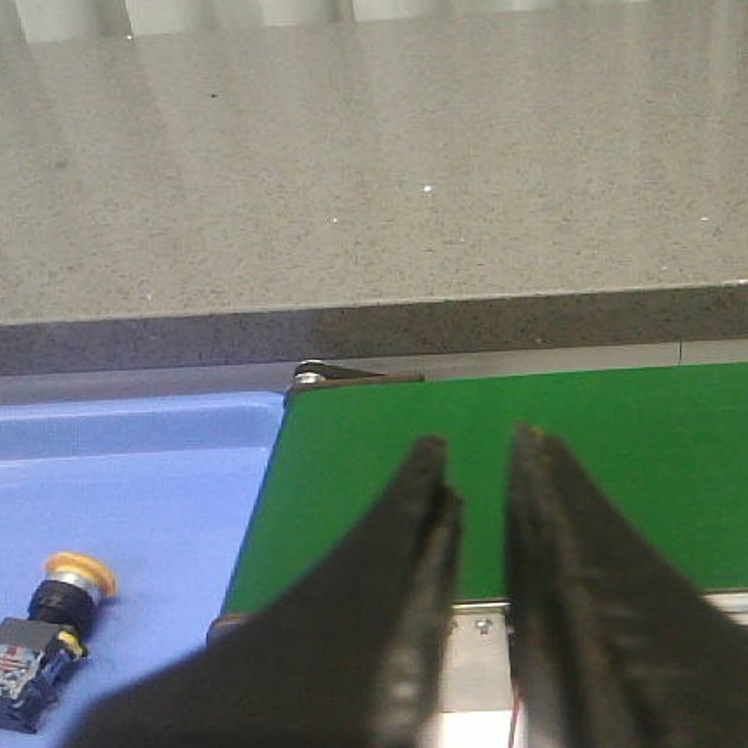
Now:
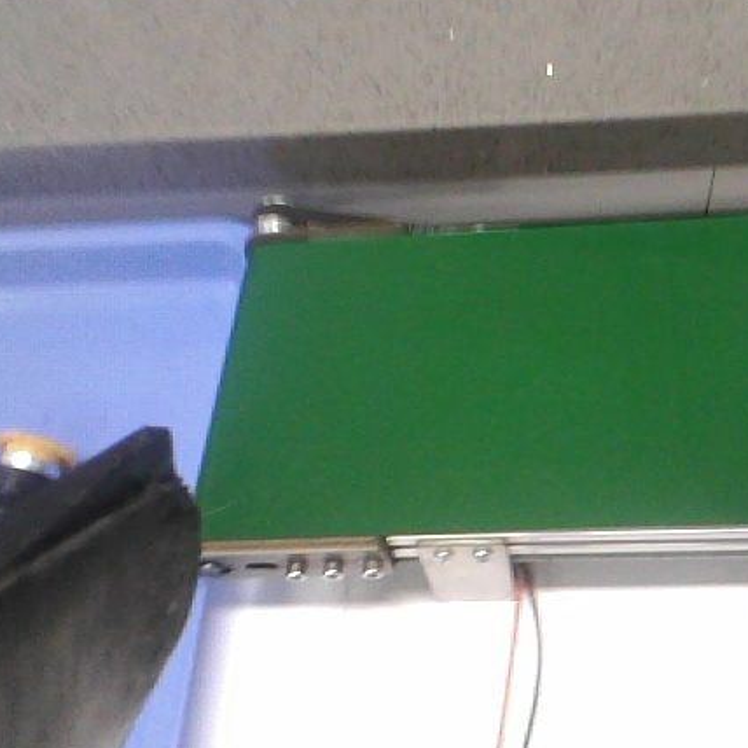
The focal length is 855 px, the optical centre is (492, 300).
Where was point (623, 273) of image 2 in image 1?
[604, 407]
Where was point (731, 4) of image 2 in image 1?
[683, 218]
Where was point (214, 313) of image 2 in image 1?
[247, 469]
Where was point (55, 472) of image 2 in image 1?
[95, 594]
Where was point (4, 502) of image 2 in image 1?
[48, 615]
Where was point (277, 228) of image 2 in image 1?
[313, 379]
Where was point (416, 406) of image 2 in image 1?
hidden
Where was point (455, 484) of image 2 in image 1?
[462, 567]
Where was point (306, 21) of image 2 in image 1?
[345, 233]
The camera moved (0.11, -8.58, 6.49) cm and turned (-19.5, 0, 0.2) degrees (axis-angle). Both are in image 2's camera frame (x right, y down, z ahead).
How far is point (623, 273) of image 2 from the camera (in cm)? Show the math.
Same point in image 1: (604, 407)
Lens distortion: small
Corrected for the turn = (604, 407) rotated by (19.5, 0, -0.2) degrees = (606, 112)
Parallax in y = 112 - 273 = -161 px
Pixels from centre = 112 - 300 = -188 px
Depth = (focal length * move down - pixels from centre * move ahead) / parallax = (855 * (-8.58) - (-188) * 6.49) / (-161) = (-7335.9 - (-1220.12)) / (-161) = -6115.78 / (-161) = 38.0 cm
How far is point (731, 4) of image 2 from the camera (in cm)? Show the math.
Same point in image 1: (683, 218)
Lens distortion: small
Corrected for the turn = (683, 218) rotated by (19.5, 0, -0.2) degrees = (701, -99)
Parallax in y = -99 - 4 = -103 px
Pixels from centre = -99 - 300 = -399 px
Depth = (focal length * move down - pixels from centre * move ahead) / parallax = (855 * (-8.58) - (-399) * 6.49) / (-103) = (-7335.9 - (-2589.51)) / (-103) = -4746.39 / (-103) = 46.1 cm
